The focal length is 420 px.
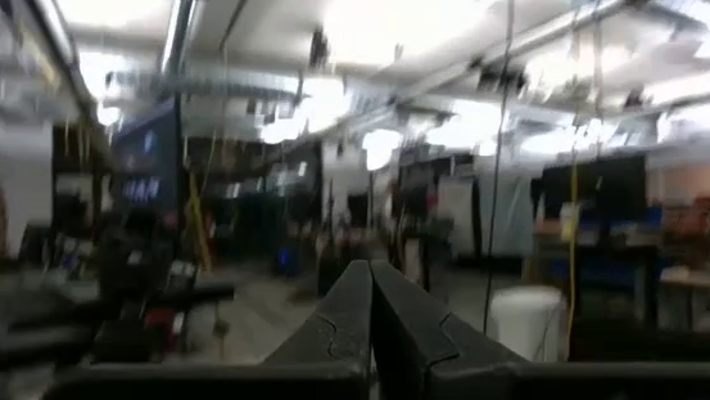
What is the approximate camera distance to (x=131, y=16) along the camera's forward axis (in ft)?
12.76

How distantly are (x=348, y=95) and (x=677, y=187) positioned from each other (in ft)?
13.16

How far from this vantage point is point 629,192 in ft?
8.45

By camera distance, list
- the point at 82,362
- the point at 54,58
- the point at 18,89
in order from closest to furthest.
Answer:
the point at 82,362
the point at 54,58
the point at 18,89

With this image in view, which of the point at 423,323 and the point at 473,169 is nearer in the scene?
the point at 423,323

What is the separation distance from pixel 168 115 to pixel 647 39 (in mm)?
4701

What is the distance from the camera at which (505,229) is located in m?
6.13

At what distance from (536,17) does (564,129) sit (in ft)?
6.91

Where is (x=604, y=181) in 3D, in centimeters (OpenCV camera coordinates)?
(153.7, -11.1, 263.8)

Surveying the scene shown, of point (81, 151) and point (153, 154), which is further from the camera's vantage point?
point (81, 151)

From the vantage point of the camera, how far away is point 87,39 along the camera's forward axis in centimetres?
419.5

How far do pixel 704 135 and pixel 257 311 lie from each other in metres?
5.38

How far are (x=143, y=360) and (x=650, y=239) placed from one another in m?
2.96

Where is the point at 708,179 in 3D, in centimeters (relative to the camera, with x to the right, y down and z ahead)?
(391.7, -22.8, 479.0)

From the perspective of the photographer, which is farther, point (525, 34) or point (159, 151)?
point (525, 34)

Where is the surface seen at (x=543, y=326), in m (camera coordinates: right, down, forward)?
(1.199, 0.801, 2.691)

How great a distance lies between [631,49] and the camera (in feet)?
14.21

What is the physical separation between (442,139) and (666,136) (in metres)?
2.54

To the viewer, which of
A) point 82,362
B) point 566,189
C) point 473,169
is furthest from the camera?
point 473,169

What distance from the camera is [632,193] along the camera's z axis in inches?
101.12

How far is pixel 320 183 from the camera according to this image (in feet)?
19.18

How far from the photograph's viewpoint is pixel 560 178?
298.5 cm

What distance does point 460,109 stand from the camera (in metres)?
5.70
